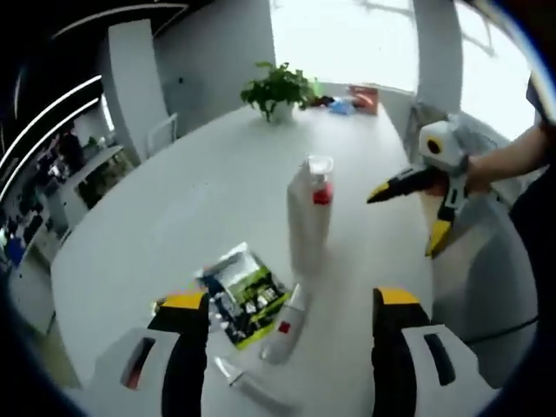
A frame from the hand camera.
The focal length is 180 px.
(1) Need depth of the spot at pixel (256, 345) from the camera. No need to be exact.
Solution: About 0.20 meters.
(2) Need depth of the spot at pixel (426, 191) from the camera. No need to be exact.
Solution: About 0.25 meters.
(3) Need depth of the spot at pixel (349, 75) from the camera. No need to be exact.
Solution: About 1.67 meters.
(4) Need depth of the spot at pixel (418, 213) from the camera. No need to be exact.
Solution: About 0.35 meters.
